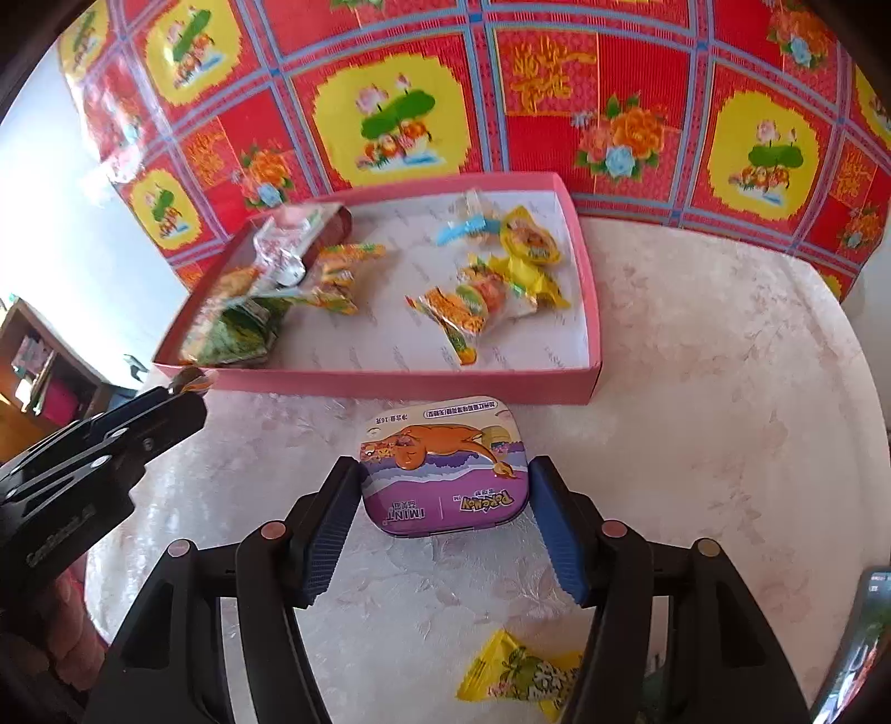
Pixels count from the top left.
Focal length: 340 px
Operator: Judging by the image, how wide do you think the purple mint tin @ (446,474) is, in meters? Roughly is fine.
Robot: approximately 0.06 meters
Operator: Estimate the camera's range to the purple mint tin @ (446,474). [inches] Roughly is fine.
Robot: approximately 4 inches
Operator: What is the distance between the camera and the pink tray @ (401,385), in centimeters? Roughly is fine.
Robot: approximately 14 centimeters
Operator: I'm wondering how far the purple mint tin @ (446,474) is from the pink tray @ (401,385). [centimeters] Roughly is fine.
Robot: approximately 5 centimeters
